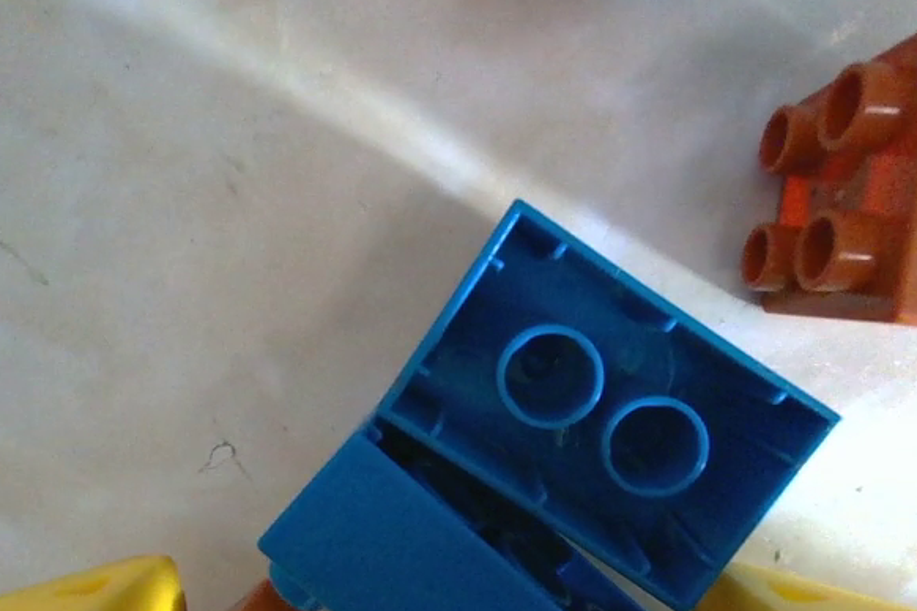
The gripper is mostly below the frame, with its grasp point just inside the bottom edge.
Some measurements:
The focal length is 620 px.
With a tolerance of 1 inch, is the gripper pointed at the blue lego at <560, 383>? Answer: nope
